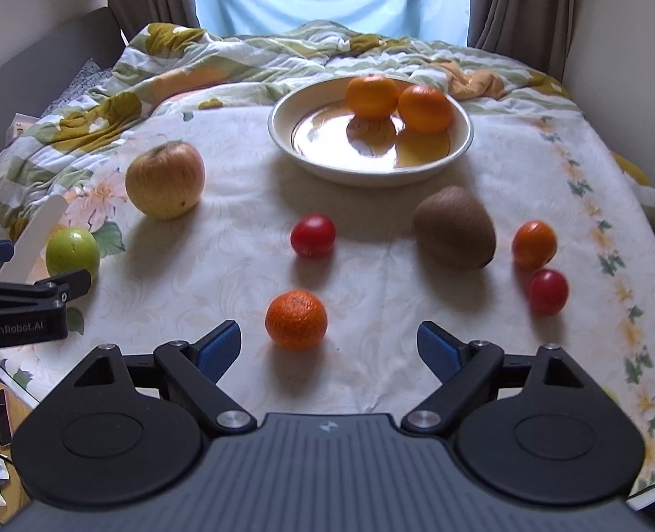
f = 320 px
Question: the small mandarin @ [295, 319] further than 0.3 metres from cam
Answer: nope

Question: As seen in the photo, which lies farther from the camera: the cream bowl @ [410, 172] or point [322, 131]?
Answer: Looks like point [322, 131].

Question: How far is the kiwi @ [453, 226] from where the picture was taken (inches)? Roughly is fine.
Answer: Roughly 8 inches from the viewpoint.

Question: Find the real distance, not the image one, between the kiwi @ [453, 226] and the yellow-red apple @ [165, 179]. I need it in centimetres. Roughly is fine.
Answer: Approximately 21 centimetres.

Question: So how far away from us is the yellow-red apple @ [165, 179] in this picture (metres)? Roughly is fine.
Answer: Roughly 0.23 metres.

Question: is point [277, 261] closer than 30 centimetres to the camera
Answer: yep

